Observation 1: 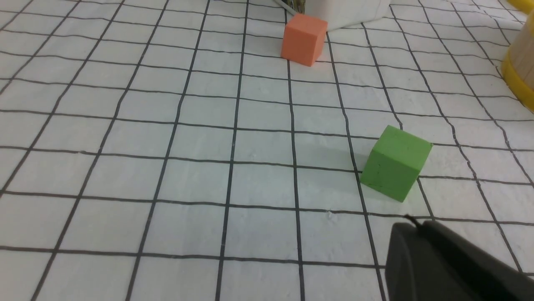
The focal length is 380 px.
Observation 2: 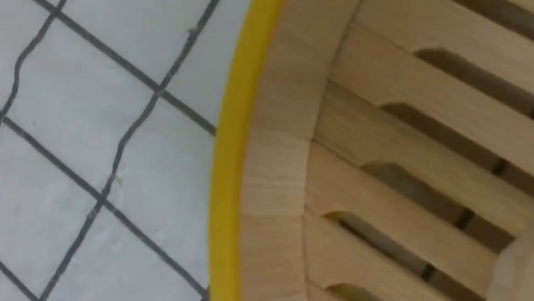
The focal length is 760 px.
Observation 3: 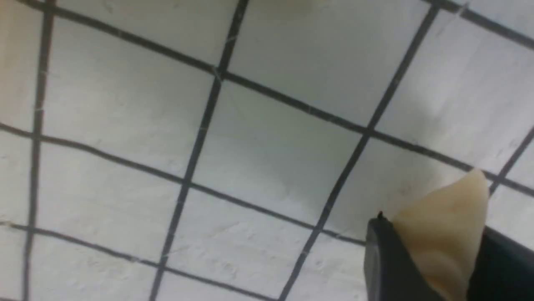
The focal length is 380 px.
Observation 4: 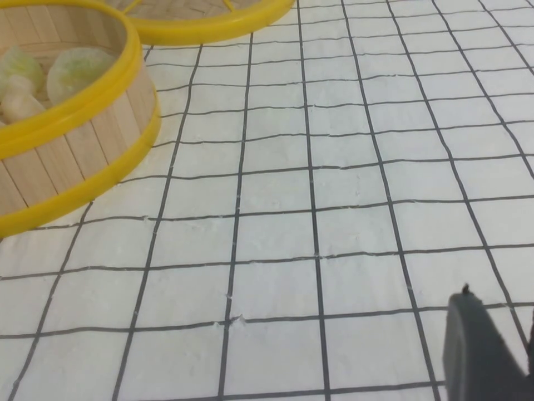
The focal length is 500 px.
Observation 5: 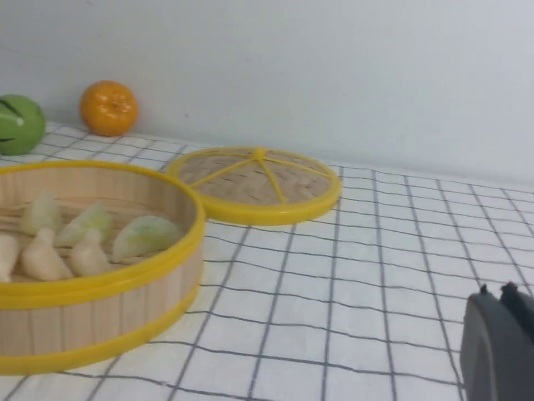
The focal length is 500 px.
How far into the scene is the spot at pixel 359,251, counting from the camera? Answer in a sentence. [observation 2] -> That's 17.2 centimeters.
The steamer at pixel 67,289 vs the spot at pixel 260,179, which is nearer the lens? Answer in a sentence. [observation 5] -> The steamer at pixel 67,289 is closest.
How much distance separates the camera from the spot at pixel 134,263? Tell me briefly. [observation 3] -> Somewhere near 14.4 centimeters.
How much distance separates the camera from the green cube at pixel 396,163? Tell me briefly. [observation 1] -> 26.0 centimeters from the camera.
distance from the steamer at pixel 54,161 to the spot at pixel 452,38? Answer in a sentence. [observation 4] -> I'd say 35.5 centimeters.
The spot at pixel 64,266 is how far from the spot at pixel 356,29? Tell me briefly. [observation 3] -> Approximately 13.5 centimeters.
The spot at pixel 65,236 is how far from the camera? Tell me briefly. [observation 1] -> 23.0 centimeters or so.
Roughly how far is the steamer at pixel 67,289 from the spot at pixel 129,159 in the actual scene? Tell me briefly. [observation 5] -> Looks like 38.7 centimeters.
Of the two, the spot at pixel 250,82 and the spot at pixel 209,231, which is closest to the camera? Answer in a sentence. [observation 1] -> That would be the spot at pixel 209,231.
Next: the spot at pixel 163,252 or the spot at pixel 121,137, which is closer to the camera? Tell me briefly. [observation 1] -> Closer: the spot at pixel 163,252
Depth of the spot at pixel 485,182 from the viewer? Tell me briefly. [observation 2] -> Roughly 16.3 centimeters from the viewpoint.
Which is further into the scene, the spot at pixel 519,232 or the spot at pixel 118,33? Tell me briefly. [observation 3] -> The spot at pixel 519,232, by depth.
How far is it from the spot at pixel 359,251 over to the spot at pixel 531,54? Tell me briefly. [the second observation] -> Straight line: 5.7 centimeters.
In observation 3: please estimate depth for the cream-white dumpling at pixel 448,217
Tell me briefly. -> 10.4 centimeters from the camera.
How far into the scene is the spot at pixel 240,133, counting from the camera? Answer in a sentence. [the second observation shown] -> I'd estimate 14.4 centimeters.
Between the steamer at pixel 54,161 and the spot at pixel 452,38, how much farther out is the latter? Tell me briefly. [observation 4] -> Looks like 14.7 centimeters.
